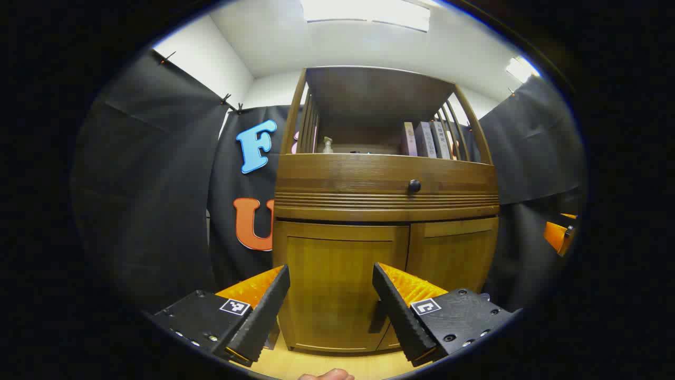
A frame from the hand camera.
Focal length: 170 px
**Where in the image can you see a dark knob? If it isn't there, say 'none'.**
[414, 186]

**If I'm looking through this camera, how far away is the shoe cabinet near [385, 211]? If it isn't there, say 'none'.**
Approx. 11.8 inches.

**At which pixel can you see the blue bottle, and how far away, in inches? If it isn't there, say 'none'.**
none

